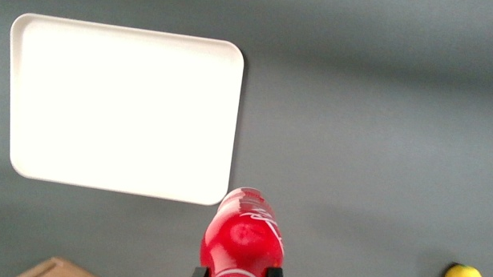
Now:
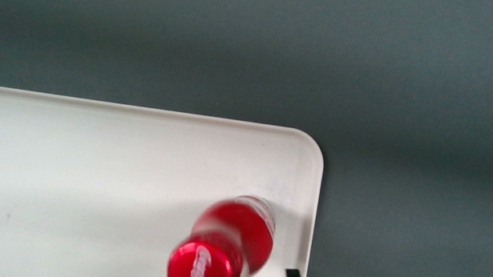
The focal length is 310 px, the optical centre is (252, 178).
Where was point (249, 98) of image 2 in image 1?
[199, 22]
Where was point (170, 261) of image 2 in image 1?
moved
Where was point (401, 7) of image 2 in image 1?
out of view
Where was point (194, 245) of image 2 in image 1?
moved
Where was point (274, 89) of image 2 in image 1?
[214, 16]
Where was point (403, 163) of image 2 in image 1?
[293, 64]
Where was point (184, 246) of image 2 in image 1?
moved
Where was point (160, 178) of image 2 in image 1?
[146, 75]
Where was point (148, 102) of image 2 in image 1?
[135, 26]
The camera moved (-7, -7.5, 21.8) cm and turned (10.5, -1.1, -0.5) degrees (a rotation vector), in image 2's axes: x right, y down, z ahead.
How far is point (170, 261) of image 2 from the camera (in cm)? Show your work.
Match in image 1: it moved, so can't triangulate
Depth by eye ≈ 12.6 cm
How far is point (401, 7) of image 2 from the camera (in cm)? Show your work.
Match in image 1: out of view, so can't triangulate
Depth by eye ≈ 30.1 cm
